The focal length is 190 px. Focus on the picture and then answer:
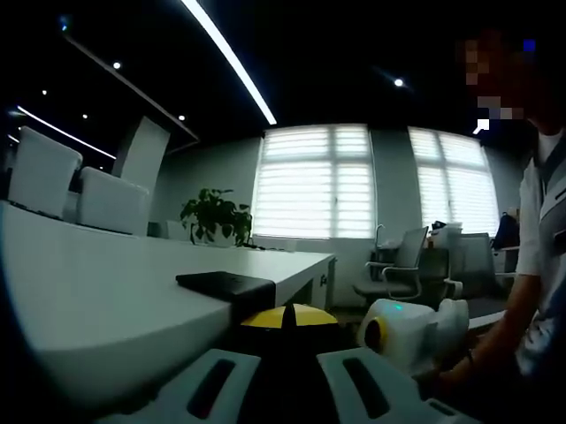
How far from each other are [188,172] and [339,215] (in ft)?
9.322

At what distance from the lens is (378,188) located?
222.5cm

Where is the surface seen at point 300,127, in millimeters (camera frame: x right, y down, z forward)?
(184, -1403, 2776)

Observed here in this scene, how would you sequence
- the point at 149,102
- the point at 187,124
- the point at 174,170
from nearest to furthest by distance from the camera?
the point at 149,102
the point at 187,124
the point at 174,170

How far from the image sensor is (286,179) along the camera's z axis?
2.628 metres

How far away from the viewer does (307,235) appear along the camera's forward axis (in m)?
2.387

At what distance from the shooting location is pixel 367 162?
93.46 inches

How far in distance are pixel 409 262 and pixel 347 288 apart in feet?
3.501

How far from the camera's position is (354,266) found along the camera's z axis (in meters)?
2.130

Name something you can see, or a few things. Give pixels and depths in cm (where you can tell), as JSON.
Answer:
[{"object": "desk", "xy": [96, 300]}, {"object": "person", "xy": [539, 264]}, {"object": "potted plant", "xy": [217, 216], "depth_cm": 93.5}]

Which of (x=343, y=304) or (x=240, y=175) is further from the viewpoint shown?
(x=240, y=175)

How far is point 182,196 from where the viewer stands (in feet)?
10.126

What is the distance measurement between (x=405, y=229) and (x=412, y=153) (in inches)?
44.85

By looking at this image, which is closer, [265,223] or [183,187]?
[265,223]

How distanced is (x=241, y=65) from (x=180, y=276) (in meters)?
2.296

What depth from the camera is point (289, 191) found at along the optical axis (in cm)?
257.7

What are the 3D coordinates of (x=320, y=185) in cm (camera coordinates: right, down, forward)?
(43.0, -40.2, 248.4)

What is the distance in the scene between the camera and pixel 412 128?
2251mm
